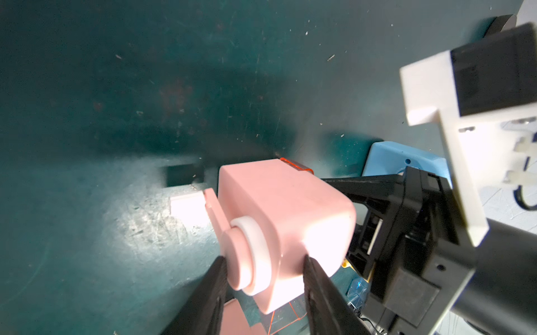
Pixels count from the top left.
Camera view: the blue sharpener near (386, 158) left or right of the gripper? right
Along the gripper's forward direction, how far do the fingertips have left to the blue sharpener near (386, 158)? 14.0 cm
